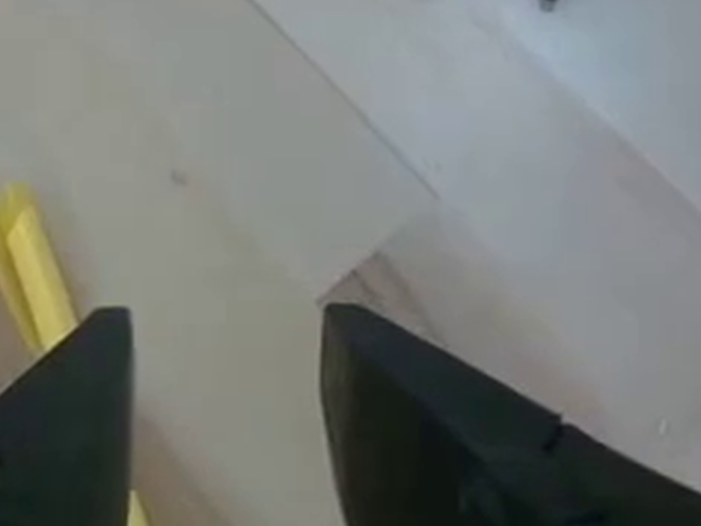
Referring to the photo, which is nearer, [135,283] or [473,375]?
[473,375]

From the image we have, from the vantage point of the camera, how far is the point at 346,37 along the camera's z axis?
271 mm

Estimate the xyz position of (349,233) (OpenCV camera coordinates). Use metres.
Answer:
(-0.001, -0.008, 0.264)

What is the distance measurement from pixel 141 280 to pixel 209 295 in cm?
2.0

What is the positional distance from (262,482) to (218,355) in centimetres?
3.5

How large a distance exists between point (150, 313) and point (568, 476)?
0.204m

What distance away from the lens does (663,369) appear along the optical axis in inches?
10.07

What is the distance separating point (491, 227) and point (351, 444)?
0.171 meters

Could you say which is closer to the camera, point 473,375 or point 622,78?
point 473,375

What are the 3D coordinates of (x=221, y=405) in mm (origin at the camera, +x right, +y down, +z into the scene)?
(-35, 38, 260)

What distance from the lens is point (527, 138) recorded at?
0.867ft

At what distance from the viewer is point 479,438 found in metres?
0.077

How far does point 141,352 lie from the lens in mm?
263

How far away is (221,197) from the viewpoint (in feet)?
0.877

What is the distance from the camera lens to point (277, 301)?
0.263m

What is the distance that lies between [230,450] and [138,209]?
70mm

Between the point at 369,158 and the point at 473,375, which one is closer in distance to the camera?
the point at 473,375

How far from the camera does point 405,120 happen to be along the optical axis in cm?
26.7

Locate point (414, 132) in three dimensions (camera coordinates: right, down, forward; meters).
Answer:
(0.016, -0.035, 0.266)

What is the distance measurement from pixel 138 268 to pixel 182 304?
1.6cm

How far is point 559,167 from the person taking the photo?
0.863ft
